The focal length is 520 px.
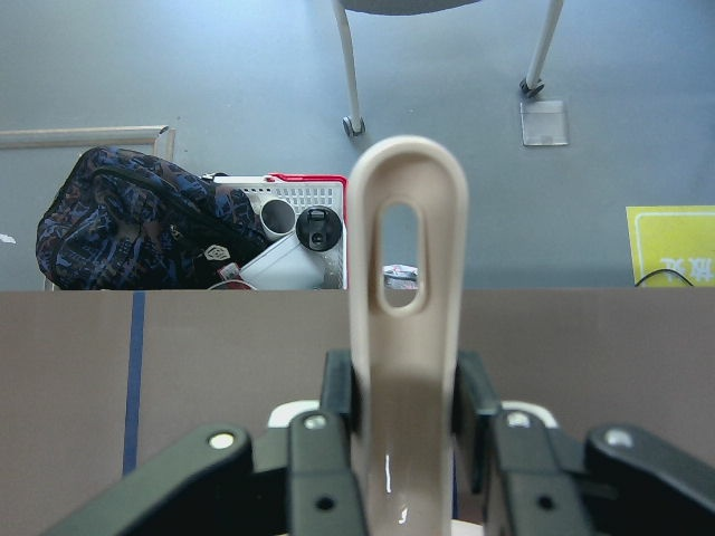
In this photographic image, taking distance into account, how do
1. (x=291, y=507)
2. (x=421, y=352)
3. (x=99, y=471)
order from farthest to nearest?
(x=99, y=471) → (x=421, y=352) → (x=291, y=507)

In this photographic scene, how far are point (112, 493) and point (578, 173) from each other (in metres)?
1.413

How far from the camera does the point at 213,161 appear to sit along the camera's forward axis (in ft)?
4.552

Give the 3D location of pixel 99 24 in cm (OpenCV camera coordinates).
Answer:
(-76.8, -71.0, 150.5)

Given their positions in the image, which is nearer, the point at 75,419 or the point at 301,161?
the point at 75,419

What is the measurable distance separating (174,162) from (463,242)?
1.390 metres

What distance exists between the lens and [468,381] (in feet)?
0.441

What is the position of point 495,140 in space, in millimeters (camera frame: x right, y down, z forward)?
(350, -333, 1359)

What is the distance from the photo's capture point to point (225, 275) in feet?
3.576

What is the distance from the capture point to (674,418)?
0.370m

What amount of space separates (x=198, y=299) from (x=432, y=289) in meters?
0.283

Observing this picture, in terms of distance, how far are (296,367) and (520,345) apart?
0.543 ft

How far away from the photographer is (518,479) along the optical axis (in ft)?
0.287

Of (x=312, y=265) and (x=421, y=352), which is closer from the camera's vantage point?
(x=421, y=352)

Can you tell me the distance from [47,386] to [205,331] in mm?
123

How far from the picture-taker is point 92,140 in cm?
141.4

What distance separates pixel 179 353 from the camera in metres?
0.384

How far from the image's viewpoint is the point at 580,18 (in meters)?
1.444

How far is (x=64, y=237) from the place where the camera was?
0.977 meters

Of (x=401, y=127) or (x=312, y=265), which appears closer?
(x=312, y=265)

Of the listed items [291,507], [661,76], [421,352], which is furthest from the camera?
[661,76]

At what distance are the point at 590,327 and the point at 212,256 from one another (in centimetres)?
83.8

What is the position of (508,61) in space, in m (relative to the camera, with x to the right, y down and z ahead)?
(0.400, -0.560, 1.412)
